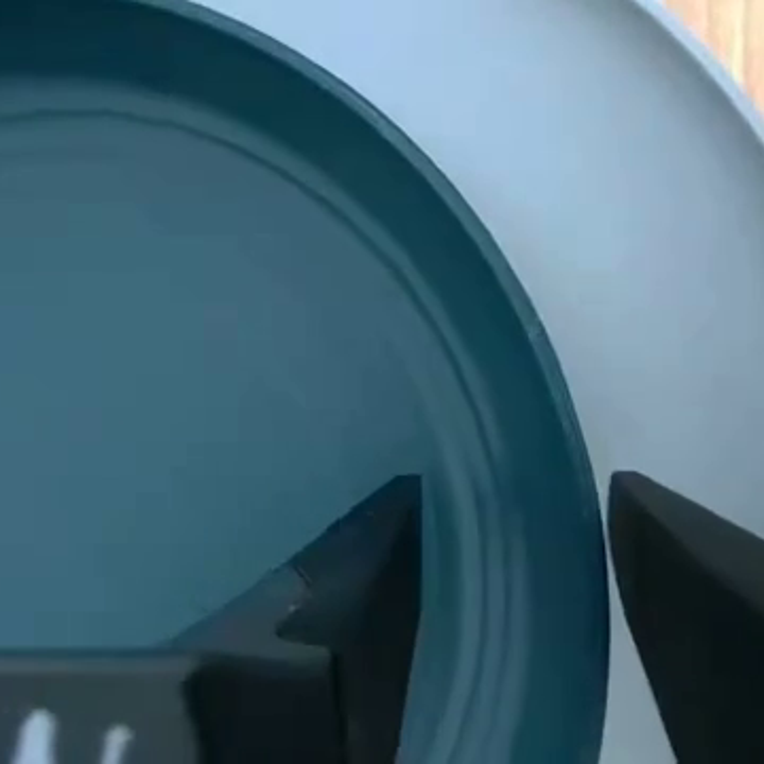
Say the large grey plate at (718, 276) is blown leftward. Does it drift toward the middle or the edge of the image? Format: JSON -> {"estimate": "the middle"}
Is the part of the dark teal plate at (81, 319) lost if only the right half of the frame is kept? Format: JSON -> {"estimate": "yes"}
